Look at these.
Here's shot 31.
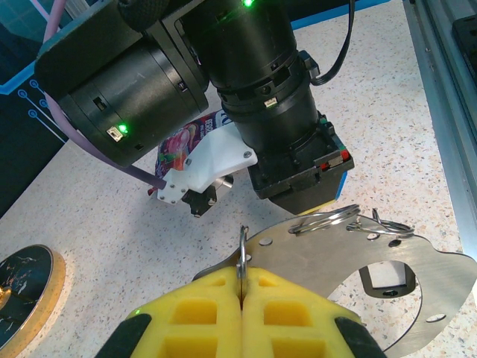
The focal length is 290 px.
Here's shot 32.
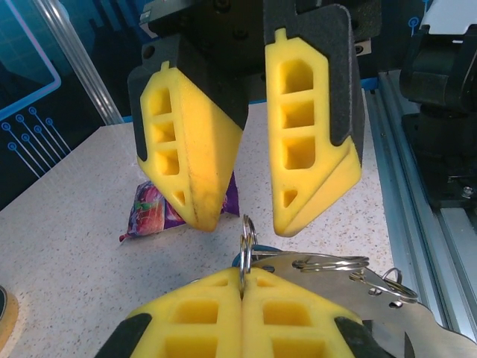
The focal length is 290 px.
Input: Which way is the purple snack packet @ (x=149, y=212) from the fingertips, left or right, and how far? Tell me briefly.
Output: Looks like 12.7 centimeters to the left.
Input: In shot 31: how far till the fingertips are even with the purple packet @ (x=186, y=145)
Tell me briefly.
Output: Close to 29.8 centimeters.
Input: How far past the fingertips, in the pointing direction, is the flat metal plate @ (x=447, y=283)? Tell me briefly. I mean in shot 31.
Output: Approx. 2.3 centimeters.
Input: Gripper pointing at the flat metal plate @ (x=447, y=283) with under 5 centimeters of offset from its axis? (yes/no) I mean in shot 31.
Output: no
